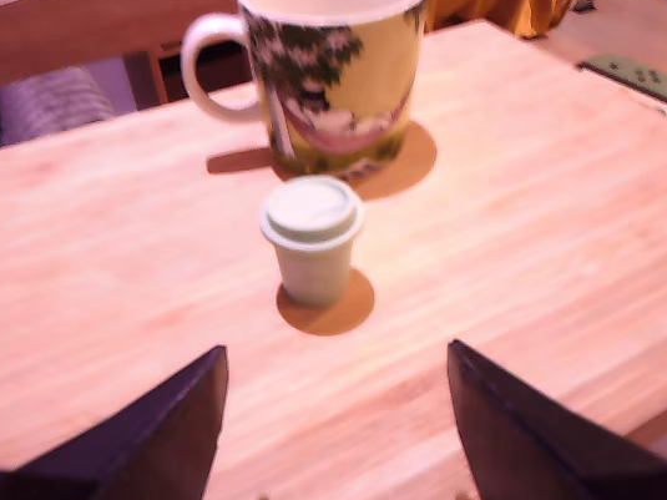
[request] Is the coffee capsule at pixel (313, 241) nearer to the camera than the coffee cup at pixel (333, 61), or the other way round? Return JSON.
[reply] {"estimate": "coffee capsule"}
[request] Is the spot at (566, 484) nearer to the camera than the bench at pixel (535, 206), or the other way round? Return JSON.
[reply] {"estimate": "spot at (566, 484)"}
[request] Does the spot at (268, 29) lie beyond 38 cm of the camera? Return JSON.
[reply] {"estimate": false}
